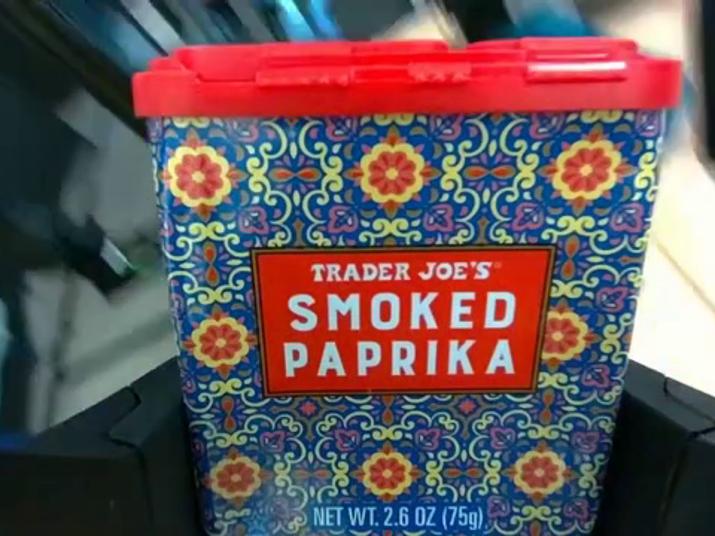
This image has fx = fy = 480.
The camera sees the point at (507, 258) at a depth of 0.06 meters.
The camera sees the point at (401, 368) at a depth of 0.07 meters.
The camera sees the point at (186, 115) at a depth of 0.06 meters.
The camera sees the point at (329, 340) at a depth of 0.07 meters.
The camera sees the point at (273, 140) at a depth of 0.06 meters.
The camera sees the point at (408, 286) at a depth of 0.06 meters.
